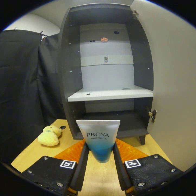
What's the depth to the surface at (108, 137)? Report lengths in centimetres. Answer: 9.5 cm or so.
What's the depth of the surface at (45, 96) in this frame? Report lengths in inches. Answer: Depth: 33.1 in.
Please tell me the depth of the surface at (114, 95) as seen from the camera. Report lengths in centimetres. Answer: Looks like 30.7 cm.
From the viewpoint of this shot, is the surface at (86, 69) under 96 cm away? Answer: Yes
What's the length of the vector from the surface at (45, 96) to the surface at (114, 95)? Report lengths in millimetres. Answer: Close to 820 mm.
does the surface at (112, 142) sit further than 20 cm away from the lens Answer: No
